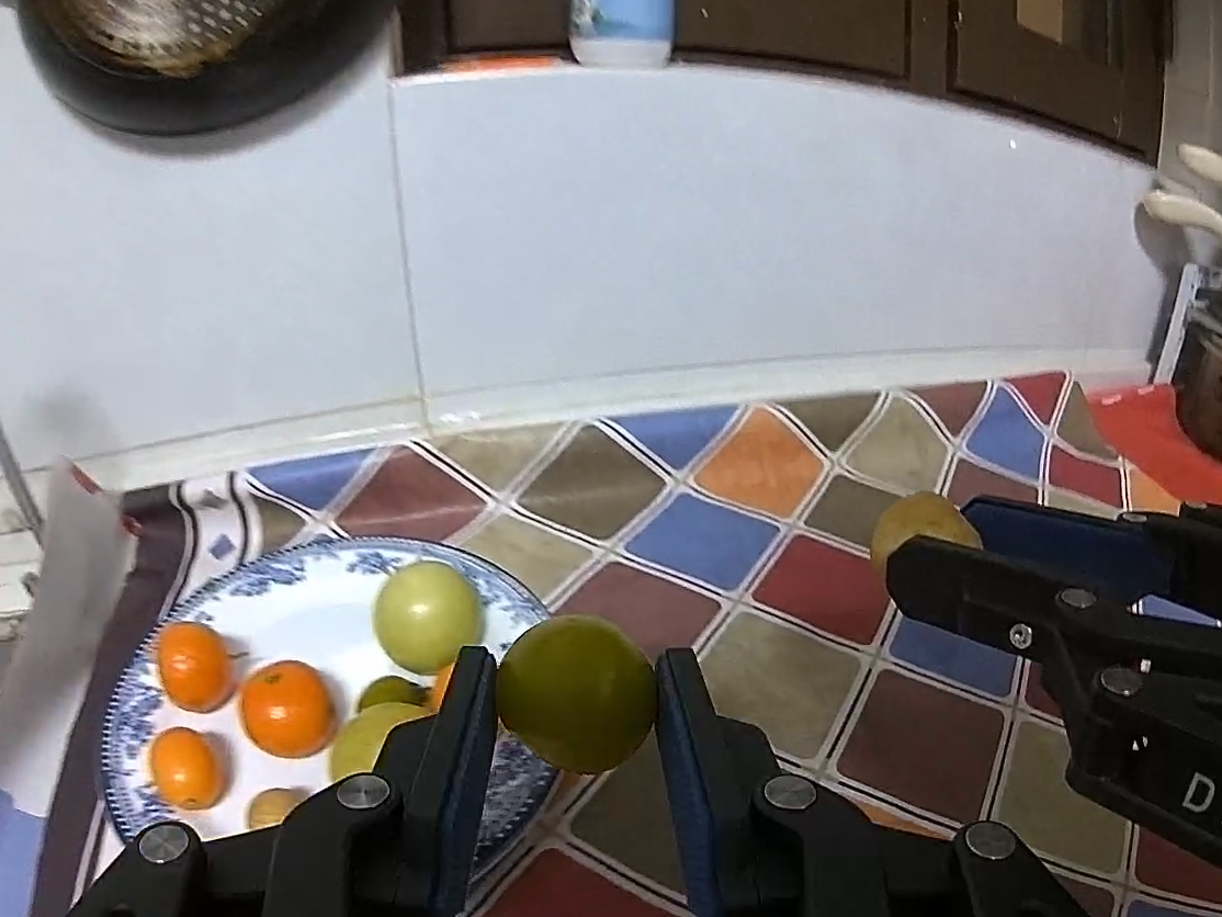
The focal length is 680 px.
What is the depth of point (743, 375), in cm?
42.4
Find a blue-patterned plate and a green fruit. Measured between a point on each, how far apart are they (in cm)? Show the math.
Blue-patterned plate: at (298, 603), depth ≈ 32.0 cm
Green fruit: at (573, 682), depth ≈ 10.6 cm
Difference in the image plane ≈ 14.2 cm
Depth difference = 32.0 − 10.6 = 21.4 cm
Distance = √(difference in the image plane² + depth difference²) = √(14.2² + 21.4²) = 25.7 cm
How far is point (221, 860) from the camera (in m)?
0.065
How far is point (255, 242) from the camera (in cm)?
31.3
